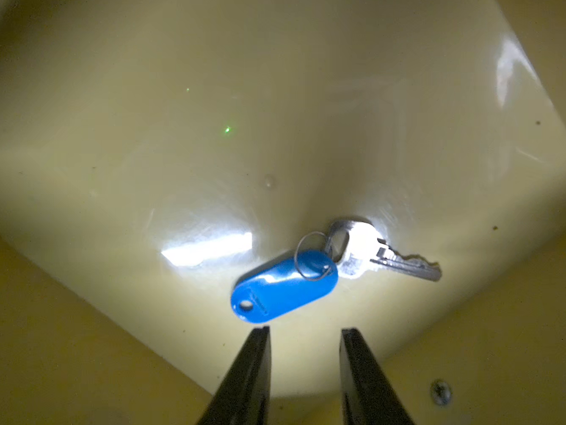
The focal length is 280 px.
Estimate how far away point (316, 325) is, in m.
0.13
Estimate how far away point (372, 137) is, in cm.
10.5
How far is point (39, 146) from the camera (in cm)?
10.1
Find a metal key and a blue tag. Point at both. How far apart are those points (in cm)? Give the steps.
Metal key: at (368, 254), depth ≈ 11.9 cm
Blue tag: at (272, 292), depth ≈ 11.9 cm
Offset across the image ≈ 4.3 cm
Depth offset = 11.9 - 11.9 = 0.0 cm
Total distance = √(offset across the image² + depth offset²) = √(4.3² + 0.0²) = 4.3 cm
